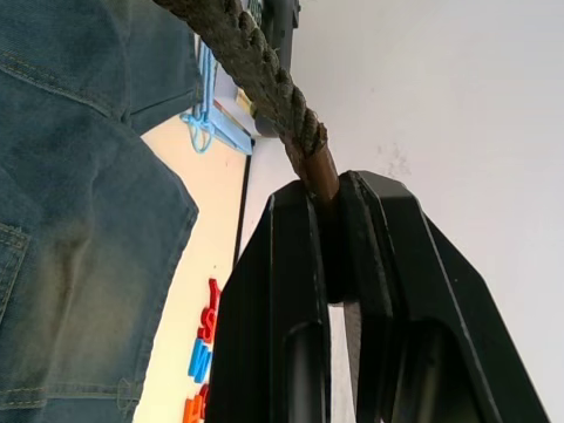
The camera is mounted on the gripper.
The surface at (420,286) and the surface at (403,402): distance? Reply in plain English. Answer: That's roughly 1.9 centimetres.
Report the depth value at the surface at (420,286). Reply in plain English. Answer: About 6.2 centimetres.
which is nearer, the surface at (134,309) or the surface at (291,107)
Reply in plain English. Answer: Should be the surface at (291,107).
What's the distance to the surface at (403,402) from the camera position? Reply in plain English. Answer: I'd say 6.7 centimetres.
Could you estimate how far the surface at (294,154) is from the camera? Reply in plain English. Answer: 8.0 centimetres.
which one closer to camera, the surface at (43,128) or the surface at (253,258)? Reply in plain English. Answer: The surface at (253,258), by the look of it.
